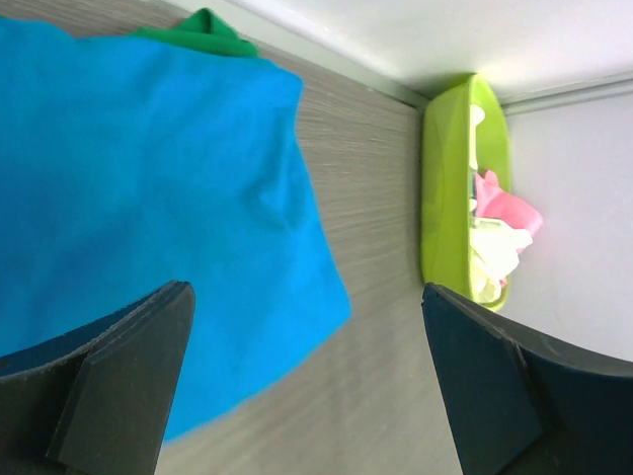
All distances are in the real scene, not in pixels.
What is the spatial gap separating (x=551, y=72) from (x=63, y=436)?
2.365 feet

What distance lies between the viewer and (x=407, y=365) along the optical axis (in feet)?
1.804

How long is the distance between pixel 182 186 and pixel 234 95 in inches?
2.66

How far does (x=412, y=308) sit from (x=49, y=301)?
486 mm

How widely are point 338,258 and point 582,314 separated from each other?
0.566 m

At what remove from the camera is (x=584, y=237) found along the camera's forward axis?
70.6 cm

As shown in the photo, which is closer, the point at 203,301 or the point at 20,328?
the point at 20,328

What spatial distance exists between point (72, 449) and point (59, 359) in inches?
0.68

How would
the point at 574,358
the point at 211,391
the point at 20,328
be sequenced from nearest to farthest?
the point at 574,358 → the point at 20,328 → the point at 211,391

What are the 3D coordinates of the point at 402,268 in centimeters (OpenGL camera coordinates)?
(11.7, -4.3, -54.1)

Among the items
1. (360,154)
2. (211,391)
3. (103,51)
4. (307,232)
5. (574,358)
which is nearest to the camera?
(574,358)

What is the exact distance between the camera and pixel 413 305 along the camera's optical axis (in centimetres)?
57.1

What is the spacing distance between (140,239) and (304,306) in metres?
0.115

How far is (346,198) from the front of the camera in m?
0.431

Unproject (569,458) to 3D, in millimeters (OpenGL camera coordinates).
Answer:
(44, -38, -68)

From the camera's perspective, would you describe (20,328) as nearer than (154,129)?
Yes

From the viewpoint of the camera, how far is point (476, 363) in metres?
0.101

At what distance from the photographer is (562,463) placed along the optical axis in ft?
0.231

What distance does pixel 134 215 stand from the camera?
0.592ft

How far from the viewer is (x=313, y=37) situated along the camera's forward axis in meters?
0.392

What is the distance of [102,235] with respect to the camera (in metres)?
0.169

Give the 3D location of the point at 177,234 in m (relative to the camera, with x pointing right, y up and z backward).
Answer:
(-0.068, 0.001, -0.194)

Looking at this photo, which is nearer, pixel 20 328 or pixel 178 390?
pixel 20 328
